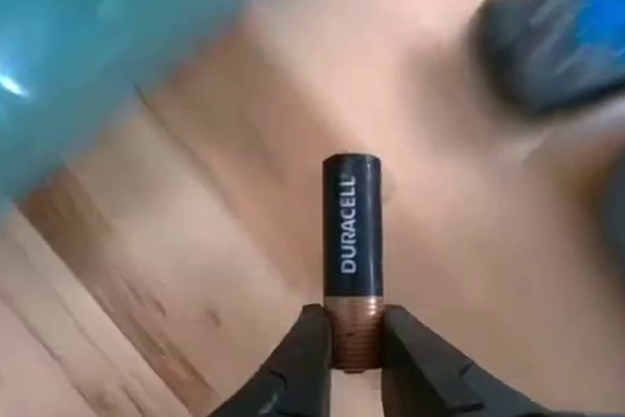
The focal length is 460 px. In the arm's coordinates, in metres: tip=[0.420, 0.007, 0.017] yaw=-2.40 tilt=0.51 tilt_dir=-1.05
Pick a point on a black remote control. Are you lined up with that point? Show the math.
Black remote control: pixel (577, 44)
Going straight down, the gripper lands at: (356, 327)
Error right in the picture ≈ 0.067 m
Error up in the picture ≈ 0.081 m
Picture right, in the arm's axes = (cos(yaw), sin(yaw)) = (cos(-2.40), sin(-2.40)) = (-0.737, -0.675)
Picture up, in the arm's axes = (-sin(yaw), cos(yaw)) = (0.675, -0.737)
Move = error right × picture right + error up × picture up = 0.067 × (-0.737, -0.675) + 0.081 × (0.675, -0.737) = (0.005, -0.105) m
Target = tip + move = (0.420, 0.007) + (0.005, -0.105) = (0.425, -0.098) m
Distance to move = √(0.005² + (-0.105)²) = 0.105 m
Lined up (within 0.02 m)? 0.105 ≥ 0.02, so no
